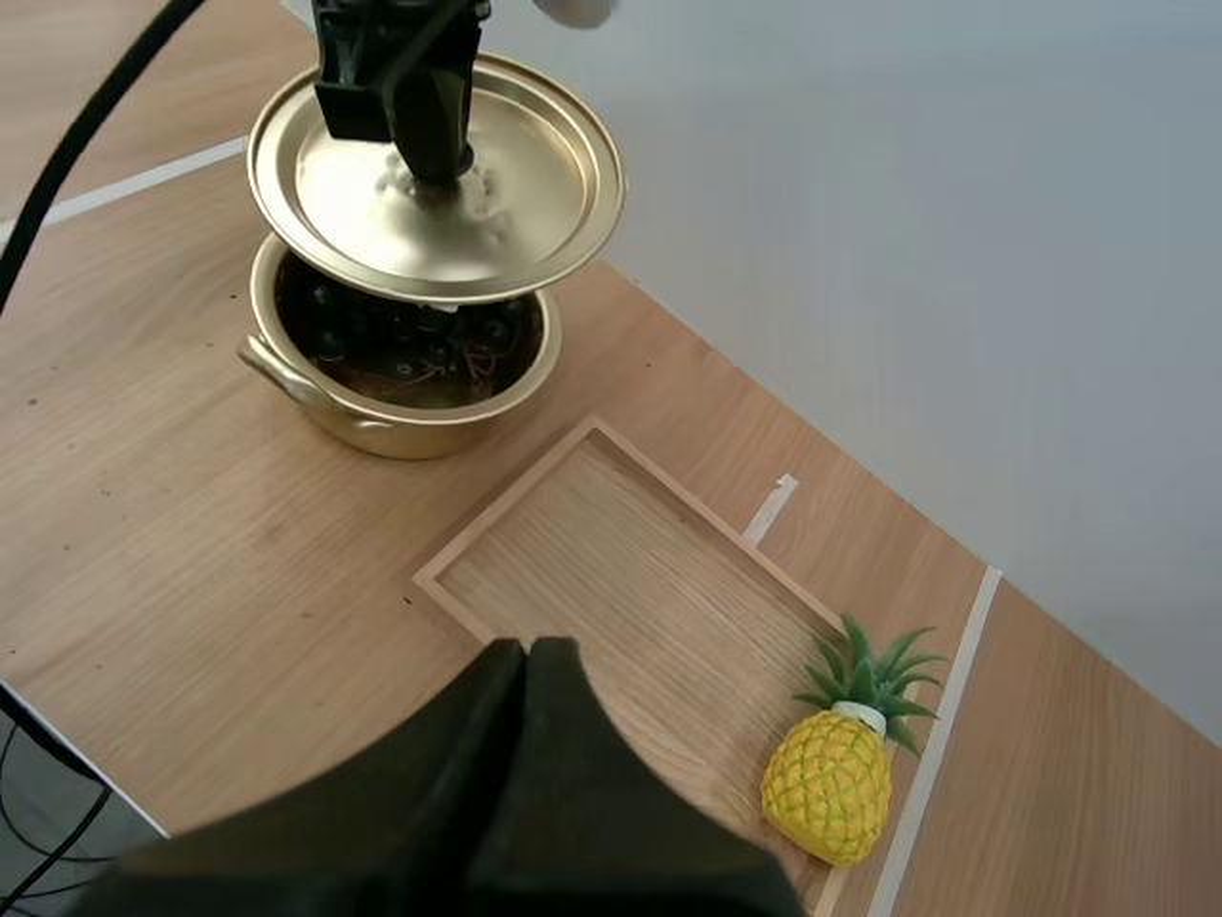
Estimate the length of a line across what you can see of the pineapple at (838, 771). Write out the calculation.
Actual span ≈ 11.4 cm
Edge pixels: (809, 851), (882, 652)
Span in pixels = √((882 - 809)² + (851 - 652)²) = 212 px
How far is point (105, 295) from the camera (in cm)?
41.8
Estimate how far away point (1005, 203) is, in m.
0.402
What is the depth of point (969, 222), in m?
0.419
